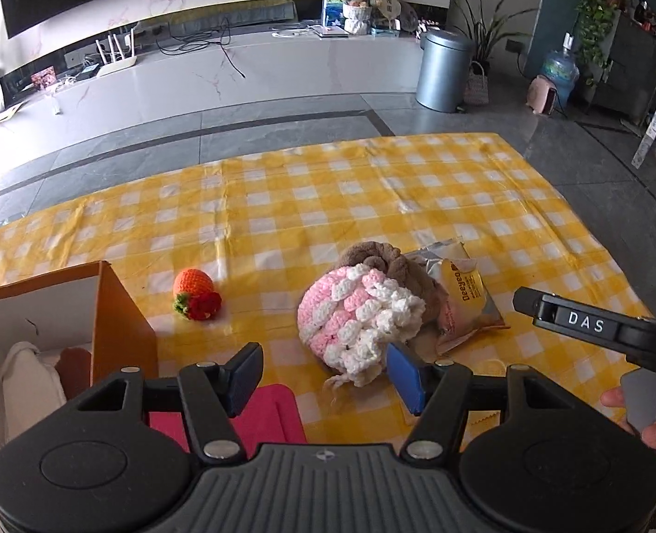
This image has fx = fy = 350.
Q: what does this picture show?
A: a robot gripper is over a yellow checked cloth with a pink and white crocheted item, a small knitted strawberry, a packet and an open box on it.
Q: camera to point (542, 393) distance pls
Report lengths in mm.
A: Maybe 76 mm.
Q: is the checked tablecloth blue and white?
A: no, it's yellow and white
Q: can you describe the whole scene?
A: a black gripper with blue tips reaches over a yellow and white checked cloth holding some crocheted things, a shiny packet and an open orange-brown box. behind it is a grey tiled floor with a metallic bin, a big water bottle and some plants. a long white marble-look unit with cables and a router on it runs along the back.
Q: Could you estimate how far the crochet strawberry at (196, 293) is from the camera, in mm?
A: Estimated at 305 mm.
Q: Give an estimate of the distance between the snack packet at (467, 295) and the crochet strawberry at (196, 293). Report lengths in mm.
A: Approximately 253 mm.
